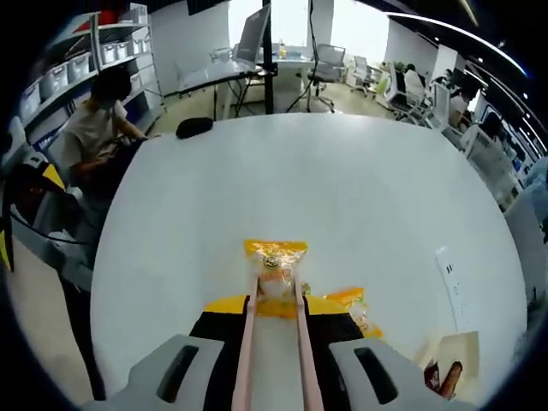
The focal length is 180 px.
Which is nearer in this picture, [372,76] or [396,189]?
[396,189]

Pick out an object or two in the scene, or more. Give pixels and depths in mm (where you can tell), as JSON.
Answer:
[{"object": "white table", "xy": [342, 197], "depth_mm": 271}, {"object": "yellow snack packet", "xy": [353, 305], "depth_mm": 160}, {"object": "container", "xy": [449, 355]}, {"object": "white power strip", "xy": [454, 287]}]

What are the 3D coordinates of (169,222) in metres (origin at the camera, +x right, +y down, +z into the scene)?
(-0.162, 0.016, 0.240)

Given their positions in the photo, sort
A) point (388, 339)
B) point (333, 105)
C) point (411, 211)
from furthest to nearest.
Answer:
1. point (333, 105)
2. point (411, 211)
3. point (388, 339)

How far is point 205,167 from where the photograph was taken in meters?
0.310

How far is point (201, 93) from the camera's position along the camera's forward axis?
286.4 centimetres

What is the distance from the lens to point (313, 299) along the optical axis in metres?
0.093

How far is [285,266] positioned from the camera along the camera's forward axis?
0.436ft

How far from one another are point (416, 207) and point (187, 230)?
385mm

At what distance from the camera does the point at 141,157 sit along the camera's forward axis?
1.131 feet

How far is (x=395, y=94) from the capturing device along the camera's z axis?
1.364m

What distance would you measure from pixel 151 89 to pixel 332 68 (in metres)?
3.148

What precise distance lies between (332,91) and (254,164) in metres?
3.661

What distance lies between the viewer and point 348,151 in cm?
34.5

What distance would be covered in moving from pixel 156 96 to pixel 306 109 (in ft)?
9.673

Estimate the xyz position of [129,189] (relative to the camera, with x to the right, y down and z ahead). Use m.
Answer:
(-0.306, -0.045, 0.281)

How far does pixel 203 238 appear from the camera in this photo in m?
0.226

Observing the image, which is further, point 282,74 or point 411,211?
point 282,74
